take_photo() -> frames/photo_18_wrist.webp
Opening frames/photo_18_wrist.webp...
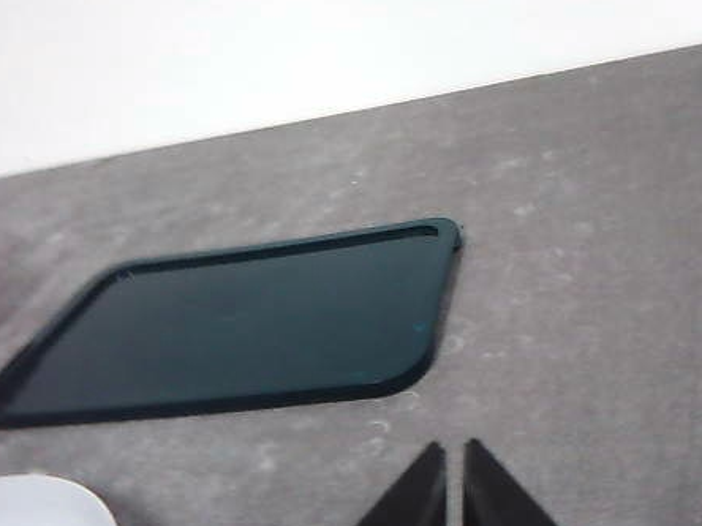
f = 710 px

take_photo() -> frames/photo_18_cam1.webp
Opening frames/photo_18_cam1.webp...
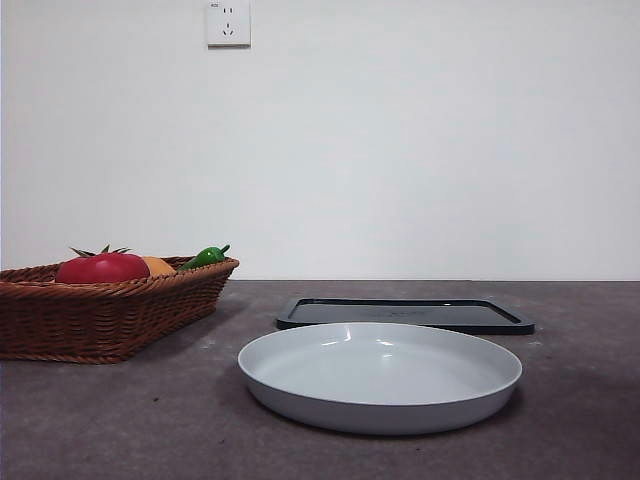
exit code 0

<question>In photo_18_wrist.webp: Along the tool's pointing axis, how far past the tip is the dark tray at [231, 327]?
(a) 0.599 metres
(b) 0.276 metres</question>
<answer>(b) 0.276 metres</answer>
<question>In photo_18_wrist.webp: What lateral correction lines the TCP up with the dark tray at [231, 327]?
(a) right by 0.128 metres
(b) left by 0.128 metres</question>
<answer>(b) left by 0.128 metres</answer>
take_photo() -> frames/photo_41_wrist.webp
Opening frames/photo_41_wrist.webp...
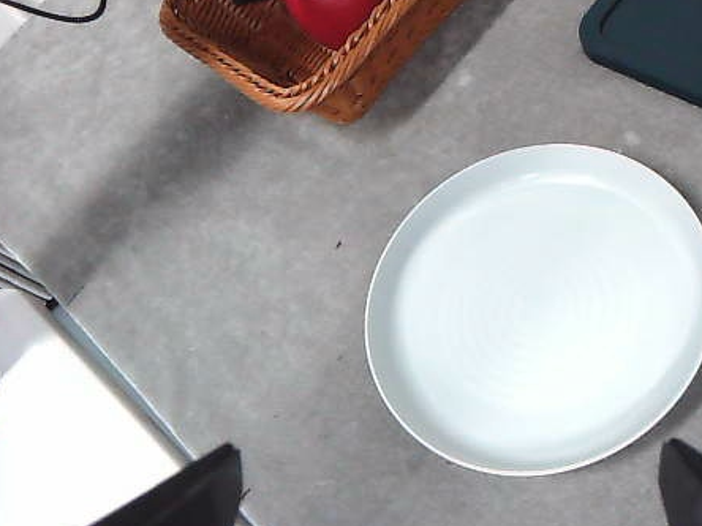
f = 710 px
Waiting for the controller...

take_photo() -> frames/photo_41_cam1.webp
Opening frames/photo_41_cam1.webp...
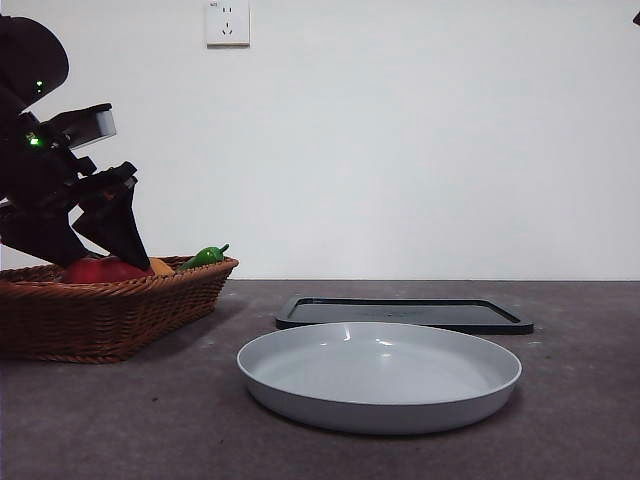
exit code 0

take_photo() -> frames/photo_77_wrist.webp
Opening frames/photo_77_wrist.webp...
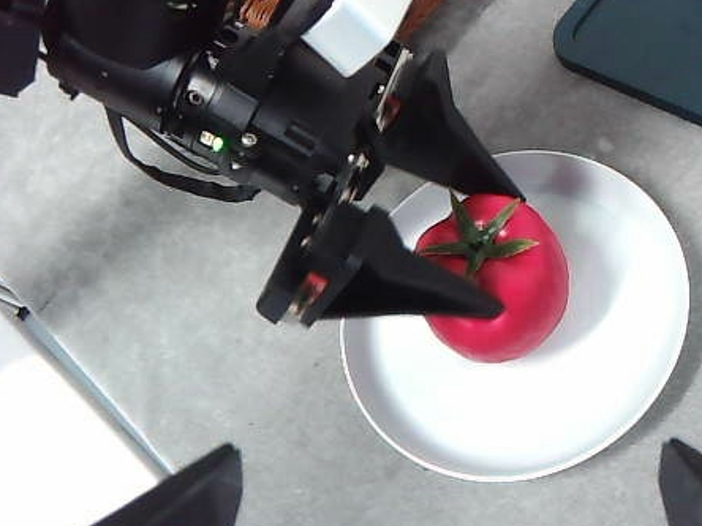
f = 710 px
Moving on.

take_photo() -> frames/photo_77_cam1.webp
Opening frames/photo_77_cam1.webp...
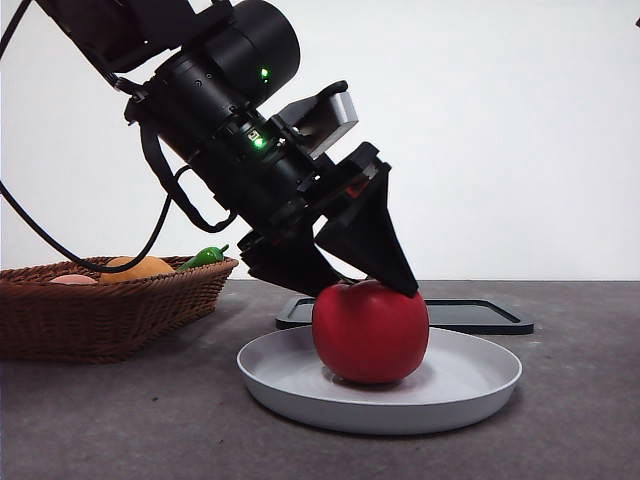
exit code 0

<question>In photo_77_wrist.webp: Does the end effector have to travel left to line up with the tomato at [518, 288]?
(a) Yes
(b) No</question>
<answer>(b) No</answer>
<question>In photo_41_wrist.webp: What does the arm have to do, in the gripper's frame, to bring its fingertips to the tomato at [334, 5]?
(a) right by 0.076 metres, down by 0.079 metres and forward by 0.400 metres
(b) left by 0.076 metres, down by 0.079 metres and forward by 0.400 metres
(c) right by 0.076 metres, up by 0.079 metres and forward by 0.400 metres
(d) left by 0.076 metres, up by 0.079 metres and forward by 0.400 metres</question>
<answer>(d) left by 0.076 metres, up by 0.079 metres and forward by 0.400 metres</answer>
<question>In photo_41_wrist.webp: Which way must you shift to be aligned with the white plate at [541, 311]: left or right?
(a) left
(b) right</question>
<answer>(b) right</answer>
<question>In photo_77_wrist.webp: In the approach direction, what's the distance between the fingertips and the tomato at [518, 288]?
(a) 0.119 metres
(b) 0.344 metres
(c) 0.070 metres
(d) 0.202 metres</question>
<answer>(d) 0.202 metres</answer>
